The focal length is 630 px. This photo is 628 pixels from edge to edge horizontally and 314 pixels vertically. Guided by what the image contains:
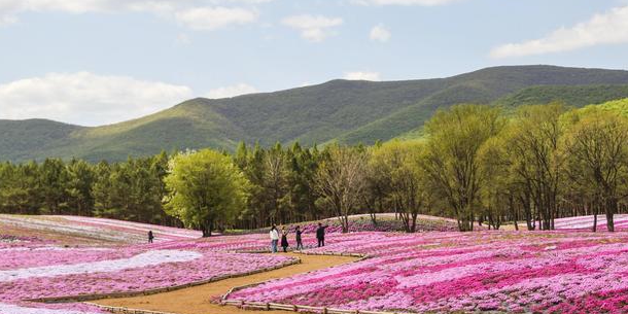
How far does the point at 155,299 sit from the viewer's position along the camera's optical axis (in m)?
36.4

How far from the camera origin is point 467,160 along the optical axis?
80.5 m

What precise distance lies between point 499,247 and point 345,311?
704 inches

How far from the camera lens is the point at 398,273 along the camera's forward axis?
36.0 meters

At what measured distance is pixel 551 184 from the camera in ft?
263

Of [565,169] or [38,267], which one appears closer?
[38,267]

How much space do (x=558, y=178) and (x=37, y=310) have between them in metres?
64.2

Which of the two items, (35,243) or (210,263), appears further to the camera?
(35,243)

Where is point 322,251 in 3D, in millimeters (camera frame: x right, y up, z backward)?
(784, -8685, -57752)

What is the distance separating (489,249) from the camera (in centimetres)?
4160

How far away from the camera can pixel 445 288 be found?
97.4 feet

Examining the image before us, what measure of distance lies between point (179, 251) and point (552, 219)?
46432 millimetres

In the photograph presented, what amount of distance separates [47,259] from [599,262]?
41937 mm

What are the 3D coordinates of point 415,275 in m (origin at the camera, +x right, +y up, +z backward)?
(5.54, -6.48, -34.67)

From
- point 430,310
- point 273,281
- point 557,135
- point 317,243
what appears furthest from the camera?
point 557,135

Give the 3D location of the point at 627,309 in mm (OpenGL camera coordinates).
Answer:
(11352, -5519, -23242)

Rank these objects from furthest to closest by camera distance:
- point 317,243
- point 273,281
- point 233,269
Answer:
point 317,243 > point 233,269 > point 273,281

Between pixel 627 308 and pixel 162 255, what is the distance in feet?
134

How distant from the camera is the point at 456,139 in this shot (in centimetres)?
8040

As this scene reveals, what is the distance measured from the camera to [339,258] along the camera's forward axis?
2070 inches

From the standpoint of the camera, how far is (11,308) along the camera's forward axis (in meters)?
28.5

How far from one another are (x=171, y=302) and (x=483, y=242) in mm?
25790

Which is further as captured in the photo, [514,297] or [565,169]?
[565,169]
